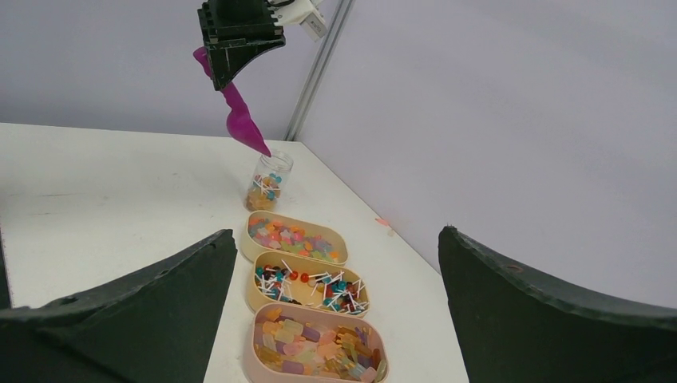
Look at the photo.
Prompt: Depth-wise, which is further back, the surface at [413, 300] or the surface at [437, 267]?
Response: The surface at [437, 267].

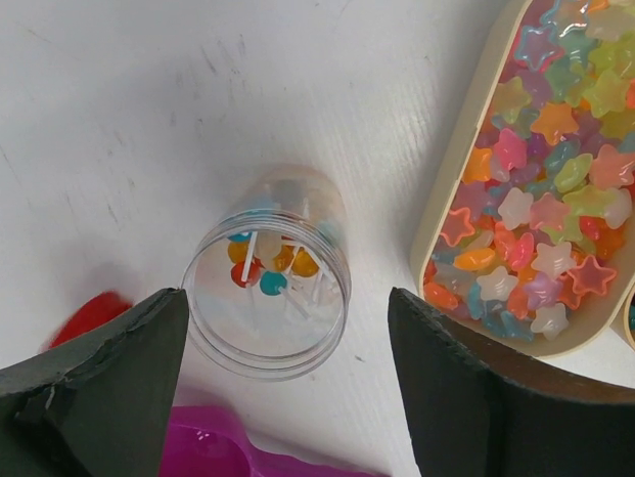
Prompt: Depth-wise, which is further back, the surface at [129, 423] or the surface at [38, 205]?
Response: The surface at [38, 205].

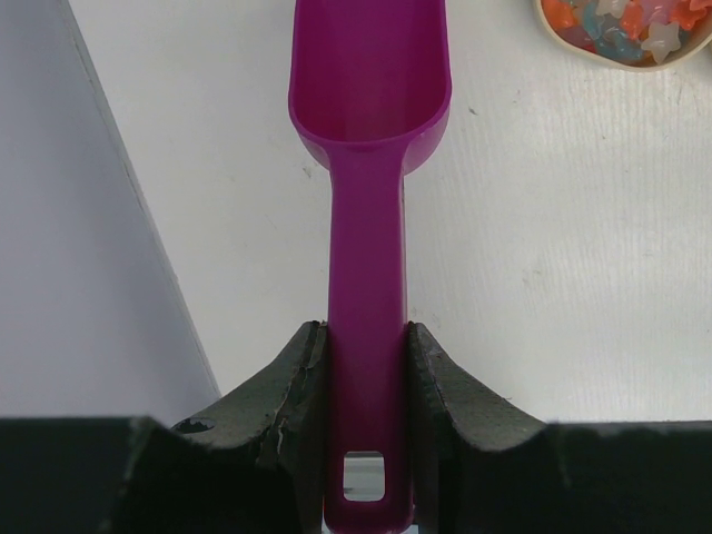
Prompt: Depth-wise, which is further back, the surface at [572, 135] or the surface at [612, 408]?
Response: The surface at [612, 408].

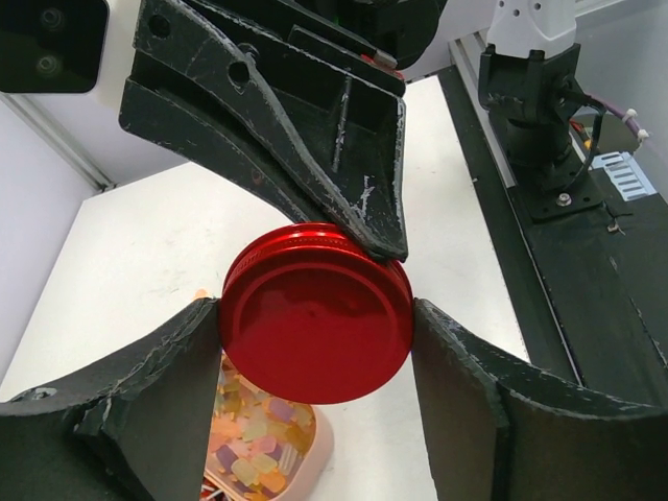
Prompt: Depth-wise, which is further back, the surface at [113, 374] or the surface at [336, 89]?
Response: The surface at [336, 89].

